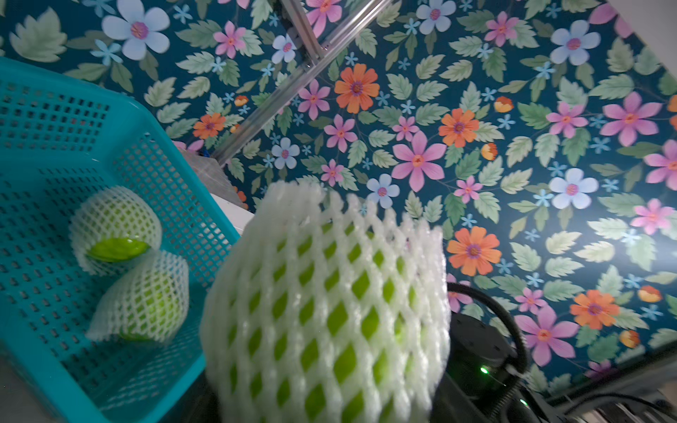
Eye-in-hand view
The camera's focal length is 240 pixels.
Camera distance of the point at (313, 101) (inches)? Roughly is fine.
It's about 26 inches away.
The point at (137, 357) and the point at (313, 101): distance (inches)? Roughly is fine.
I get 25 inches.
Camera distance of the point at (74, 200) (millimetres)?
314 millimetres or so.
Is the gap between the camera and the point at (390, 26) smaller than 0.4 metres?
No
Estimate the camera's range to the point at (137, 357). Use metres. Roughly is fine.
I'd say 0.26 metres.
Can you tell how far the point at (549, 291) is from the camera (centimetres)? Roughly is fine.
Roughly 56 centimetres from the viewpoint.
